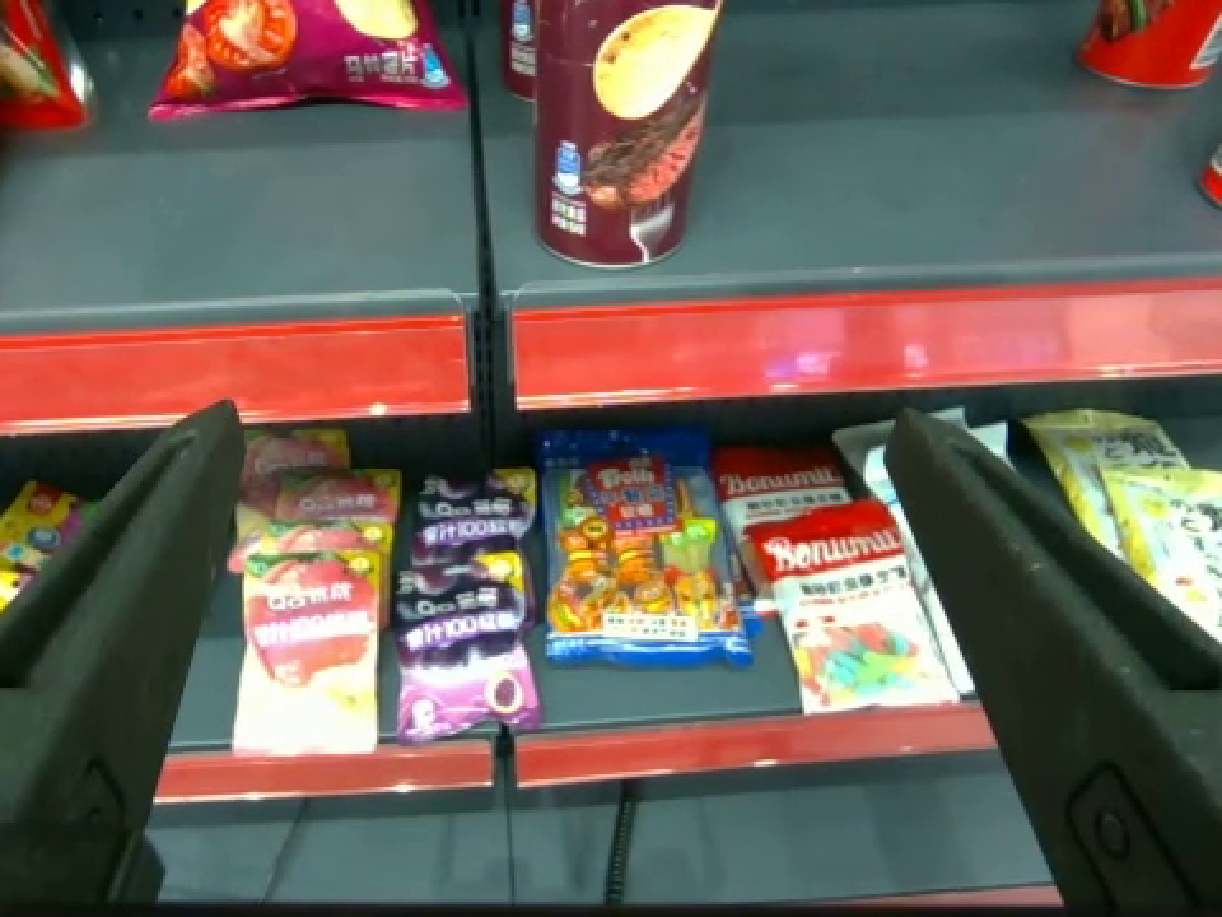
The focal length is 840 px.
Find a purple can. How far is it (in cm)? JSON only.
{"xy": [625, 49], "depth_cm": 28.7}
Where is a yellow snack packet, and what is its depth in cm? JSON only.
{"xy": [1202, 551], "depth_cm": 72.6}
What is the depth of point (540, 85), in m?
0.318
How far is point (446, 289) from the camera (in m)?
0.340
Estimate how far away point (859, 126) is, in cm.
43.9
